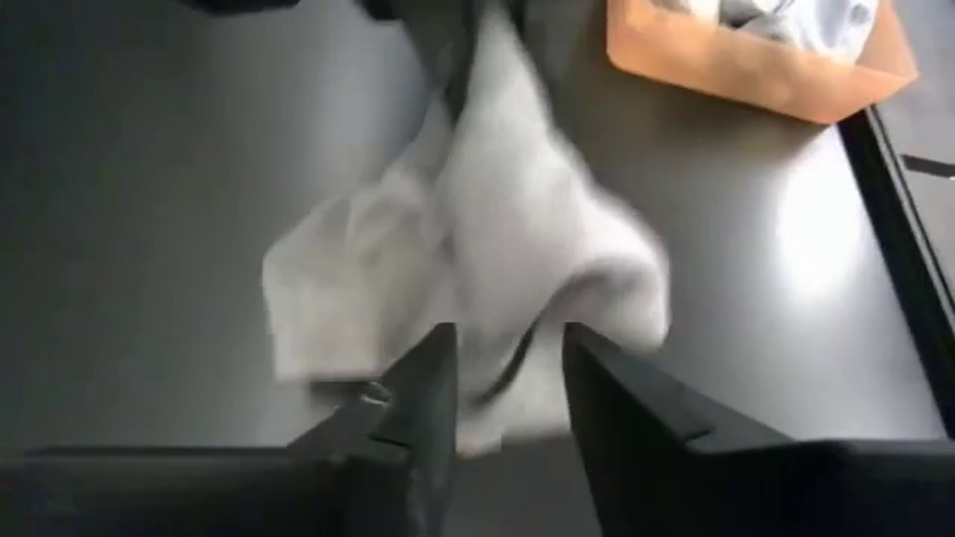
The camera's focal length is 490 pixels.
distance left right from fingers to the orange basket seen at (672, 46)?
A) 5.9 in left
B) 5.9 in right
B
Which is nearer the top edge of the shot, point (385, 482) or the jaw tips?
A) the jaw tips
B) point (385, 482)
A
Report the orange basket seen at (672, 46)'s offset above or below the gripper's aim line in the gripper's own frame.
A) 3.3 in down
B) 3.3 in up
B
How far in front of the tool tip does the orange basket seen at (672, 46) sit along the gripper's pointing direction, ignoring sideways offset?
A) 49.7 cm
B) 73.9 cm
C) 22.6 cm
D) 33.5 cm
D
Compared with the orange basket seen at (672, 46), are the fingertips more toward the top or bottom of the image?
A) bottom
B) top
A
